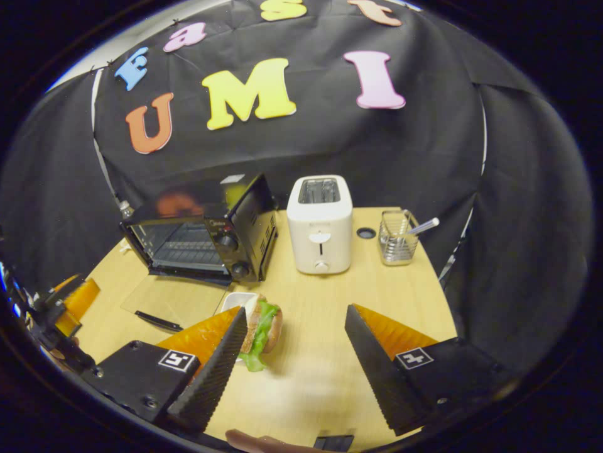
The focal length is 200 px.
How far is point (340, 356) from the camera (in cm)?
25.7
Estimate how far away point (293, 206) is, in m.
0.375
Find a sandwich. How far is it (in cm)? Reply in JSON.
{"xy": [262, 329], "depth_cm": 22.8}
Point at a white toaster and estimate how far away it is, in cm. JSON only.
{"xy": [320, 223], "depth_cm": 36.5}
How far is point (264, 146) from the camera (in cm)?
68.1
